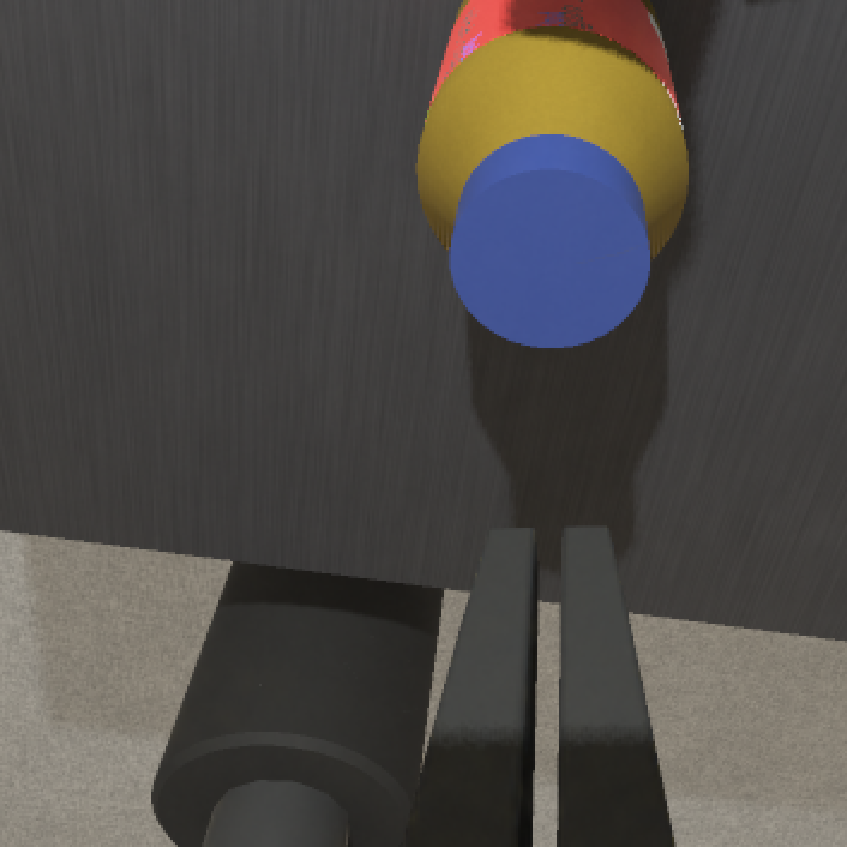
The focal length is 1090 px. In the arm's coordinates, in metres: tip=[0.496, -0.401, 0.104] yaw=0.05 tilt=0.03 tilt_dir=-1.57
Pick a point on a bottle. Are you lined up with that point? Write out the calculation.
Bottle: pixel (553, 157)
Going straight down, the gripper lands at: (557, 242)
Error right in the image: about 0.000 m
Error up in the image: about 0.011 m
Image right, in the arm's axes = (cos(yaw), sin(yaw)) = (cos(0.05), sin(0.05)) = (0.999, 0.050)
Image up, in the arm's axes = (-sin(yaw), cos(yaw)) = (-0.050, 0.999)
Move = error right * image right + error up * image up = 0.000 * (0.999, 0.050) + 0.011 * (-0.050, 0.999) = (-0.001, 0.011) m
Target = tip + move = (0.496, -0.401) + (-0.001, 0.011) = (0.495, -0.390) m
Distance to move = sqrt((-0.001)^2 + 0.011^2) = 0.011 m
Lined up (within 0.02 m)? 0.011 < 0.02, so yes
